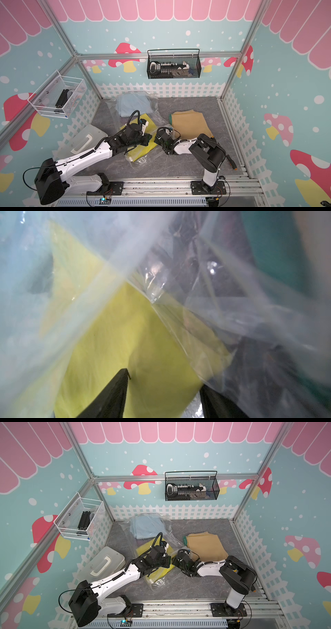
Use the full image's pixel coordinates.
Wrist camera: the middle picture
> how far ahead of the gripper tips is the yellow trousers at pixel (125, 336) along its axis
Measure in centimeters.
2.1 cm
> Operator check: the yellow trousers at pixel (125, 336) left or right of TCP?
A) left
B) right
A) left
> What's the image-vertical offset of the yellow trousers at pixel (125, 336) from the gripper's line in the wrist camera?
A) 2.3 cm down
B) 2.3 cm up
B) 2.3 cm up
